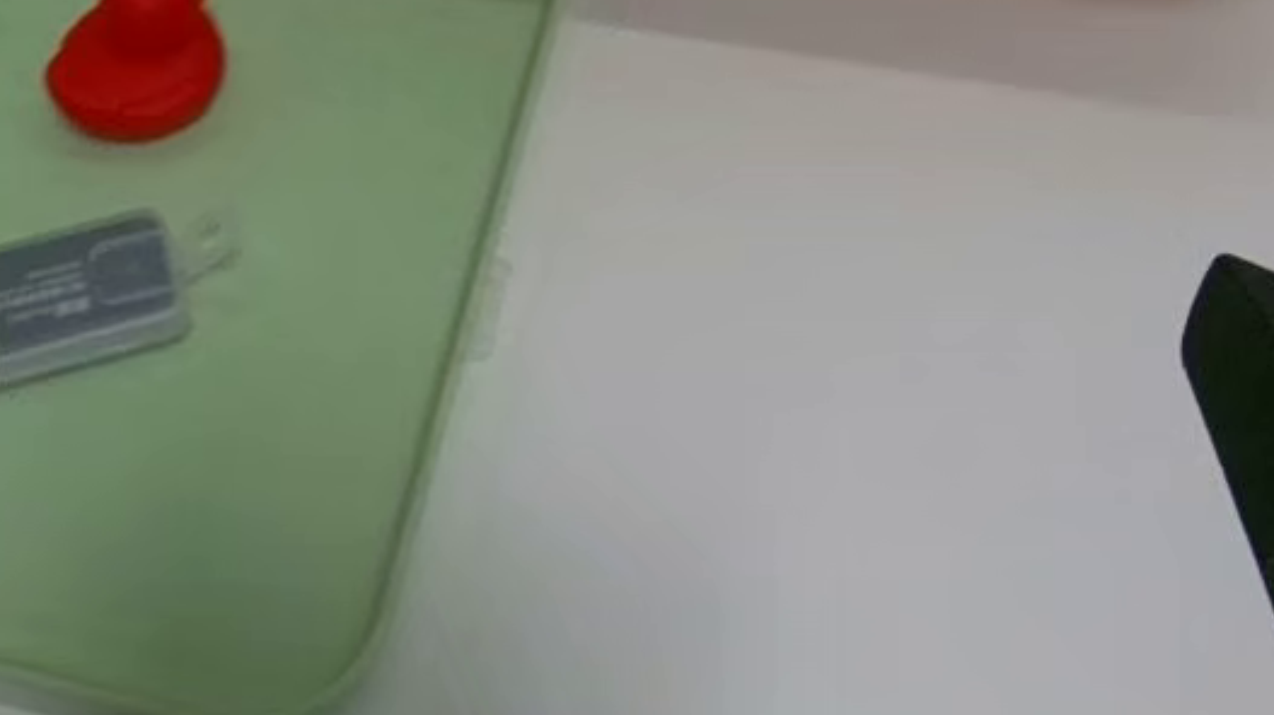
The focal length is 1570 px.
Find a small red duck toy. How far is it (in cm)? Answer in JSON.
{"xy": [139, 49], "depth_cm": 41.3}
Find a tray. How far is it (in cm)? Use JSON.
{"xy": [194, 479], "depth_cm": 38.5}
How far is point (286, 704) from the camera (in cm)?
35.9
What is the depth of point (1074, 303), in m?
0.394
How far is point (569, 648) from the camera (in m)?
0.361
